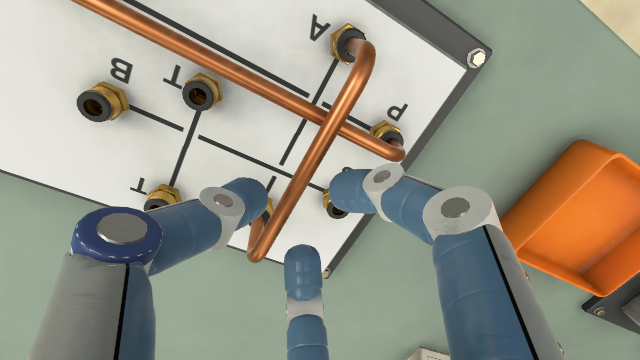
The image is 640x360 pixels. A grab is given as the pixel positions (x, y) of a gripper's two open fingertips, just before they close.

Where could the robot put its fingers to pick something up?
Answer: [[82, 63], [134, 134]]

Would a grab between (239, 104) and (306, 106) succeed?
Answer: No

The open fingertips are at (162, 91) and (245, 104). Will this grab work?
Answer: Yes

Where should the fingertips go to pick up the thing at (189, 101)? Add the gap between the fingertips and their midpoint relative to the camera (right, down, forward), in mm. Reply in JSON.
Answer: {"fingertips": [[179, 57], [230, 119]], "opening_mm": 41, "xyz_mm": [-64, -51, 166]}

